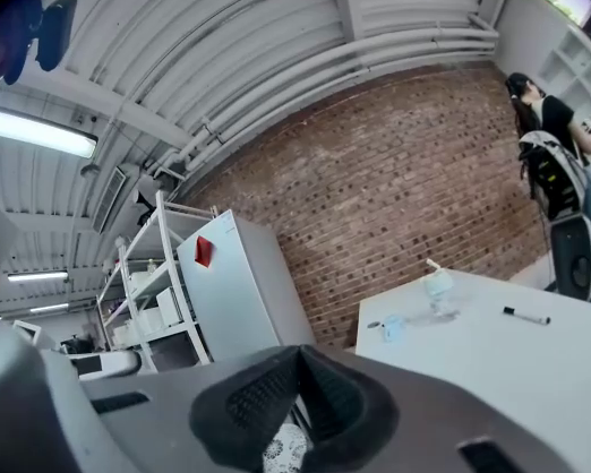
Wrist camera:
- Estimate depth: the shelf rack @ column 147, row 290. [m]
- Roughly 1.20 m from the viewpoint.
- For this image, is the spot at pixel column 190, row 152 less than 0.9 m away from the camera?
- no
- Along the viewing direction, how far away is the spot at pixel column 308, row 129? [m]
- The camera is 1.53 m from the spot at pixel column 308, row 129.
